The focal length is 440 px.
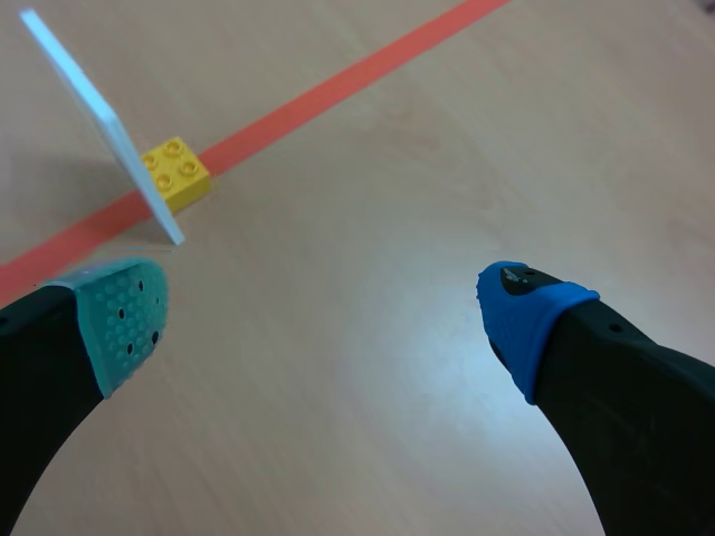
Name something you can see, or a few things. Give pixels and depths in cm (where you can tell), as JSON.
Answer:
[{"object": "card", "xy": [101, 128]}, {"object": "yellow brick", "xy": [174, 173], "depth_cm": 25.3}]

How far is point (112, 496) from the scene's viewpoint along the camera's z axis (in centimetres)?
21.7

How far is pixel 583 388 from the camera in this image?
8.2cm

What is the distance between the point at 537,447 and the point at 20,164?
0.35 m

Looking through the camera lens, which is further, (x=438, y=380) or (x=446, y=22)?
(x=446, y=22)

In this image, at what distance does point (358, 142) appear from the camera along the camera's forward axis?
0.965 ft

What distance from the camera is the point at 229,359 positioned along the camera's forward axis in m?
0.24

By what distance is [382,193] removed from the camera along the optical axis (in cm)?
28.4

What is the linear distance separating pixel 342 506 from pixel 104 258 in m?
0.19

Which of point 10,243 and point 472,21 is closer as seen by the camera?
point 10,243

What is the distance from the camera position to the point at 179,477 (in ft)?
0.73

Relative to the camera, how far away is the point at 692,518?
60mm

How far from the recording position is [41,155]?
269mm

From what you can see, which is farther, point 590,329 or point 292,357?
point 292,357

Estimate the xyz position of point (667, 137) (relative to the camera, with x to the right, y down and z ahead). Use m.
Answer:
(0.227, -0.096, 0.322)

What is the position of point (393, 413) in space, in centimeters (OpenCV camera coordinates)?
(1.6, 8.2, 24.2)

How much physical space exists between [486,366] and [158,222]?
0.703 ft

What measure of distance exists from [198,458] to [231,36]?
0.915ft
